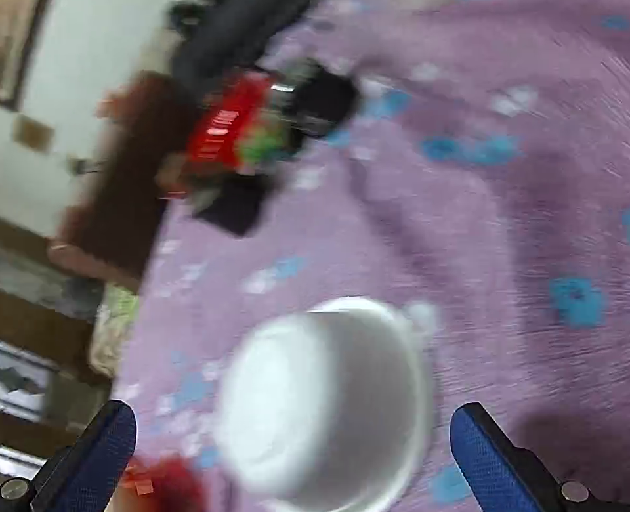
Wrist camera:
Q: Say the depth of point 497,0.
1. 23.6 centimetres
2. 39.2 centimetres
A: 1
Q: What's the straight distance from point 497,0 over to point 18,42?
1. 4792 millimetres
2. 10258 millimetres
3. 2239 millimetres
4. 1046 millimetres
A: 3
